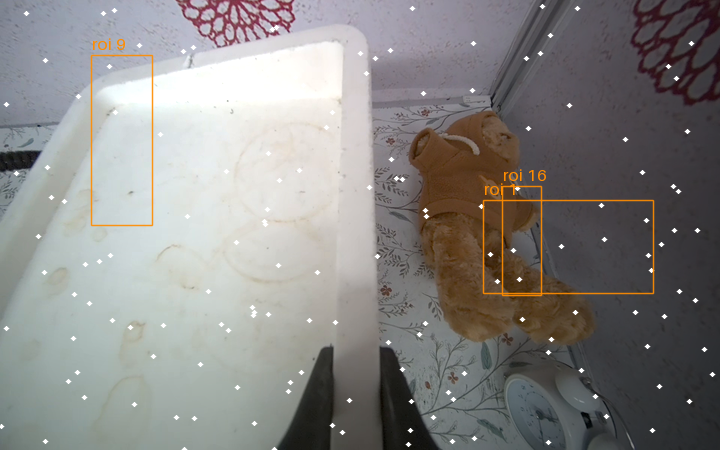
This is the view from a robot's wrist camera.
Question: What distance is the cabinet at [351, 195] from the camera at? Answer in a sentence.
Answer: I'd estimate 0.103 m.

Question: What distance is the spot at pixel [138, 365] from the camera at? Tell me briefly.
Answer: 0.110 m.

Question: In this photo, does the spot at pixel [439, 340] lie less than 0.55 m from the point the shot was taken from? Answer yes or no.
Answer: Yes

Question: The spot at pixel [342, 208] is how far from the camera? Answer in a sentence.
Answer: It's about 0.101 m away.

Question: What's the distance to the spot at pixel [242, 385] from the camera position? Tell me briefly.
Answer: Approximately 0.104 m.

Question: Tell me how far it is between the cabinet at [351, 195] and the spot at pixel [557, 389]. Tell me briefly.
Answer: Around 0.288 m.

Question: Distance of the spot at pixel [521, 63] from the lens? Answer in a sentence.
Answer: I'd estimate 0.431 m.

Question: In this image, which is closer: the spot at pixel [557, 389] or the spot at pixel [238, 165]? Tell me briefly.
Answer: Should be the spot at pixel [238, 165].

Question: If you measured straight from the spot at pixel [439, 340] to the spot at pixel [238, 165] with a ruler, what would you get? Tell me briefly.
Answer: Estimated: 0.313 m.

